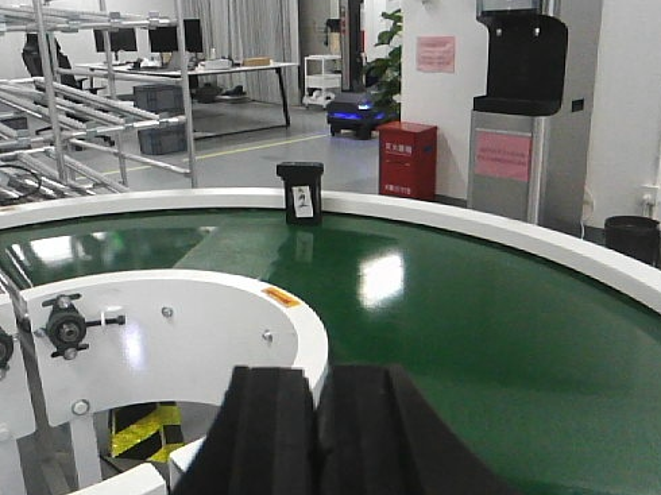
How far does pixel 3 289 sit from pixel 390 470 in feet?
3.928

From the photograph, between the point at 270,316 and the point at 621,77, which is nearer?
the point at 270,316

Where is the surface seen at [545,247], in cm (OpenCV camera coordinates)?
(38.5, 0.0, 121.0)

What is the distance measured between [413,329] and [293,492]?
89.1 cm

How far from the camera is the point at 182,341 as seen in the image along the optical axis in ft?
3.596

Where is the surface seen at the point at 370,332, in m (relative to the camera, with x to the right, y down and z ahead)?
(0.057, 0.123, 0.964)

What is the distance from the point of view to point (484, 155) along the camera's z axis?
3.172m

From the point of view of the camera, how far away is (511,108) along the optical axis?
9.979ft

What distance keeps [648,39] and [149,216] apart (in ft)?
8.004

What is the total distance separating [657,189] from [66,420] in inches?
107.83

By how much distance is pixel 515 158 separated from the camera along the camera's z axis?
305.5 cm

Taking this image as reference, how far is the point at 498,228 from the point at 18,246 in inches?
37.99

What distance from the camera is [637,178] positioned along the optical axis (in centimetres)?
308.1

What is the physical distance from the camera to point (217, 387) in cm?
109.6

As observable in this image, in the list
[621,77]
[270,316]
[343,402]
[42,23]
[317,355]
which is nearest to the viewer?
[343,402]

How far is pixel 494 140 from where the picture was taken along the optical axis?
10.231 feet

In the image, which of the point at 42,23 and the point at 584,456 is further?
the point at 42,23

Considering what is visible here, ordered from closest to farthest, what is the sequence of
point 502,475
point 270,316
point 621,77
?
point 502,475 → point 270,316 → point 621,77

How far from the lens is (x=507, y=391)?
806 millimetres

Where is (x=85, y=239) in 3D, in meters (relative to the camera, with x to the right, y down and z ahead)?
(-0.514, -0.017, 1.389)

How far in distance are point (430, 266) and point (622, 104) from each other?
2317mm

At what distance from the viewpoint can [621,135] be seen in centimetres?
310.6

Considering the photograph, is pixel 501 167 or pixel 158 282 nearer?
pixel 158 282
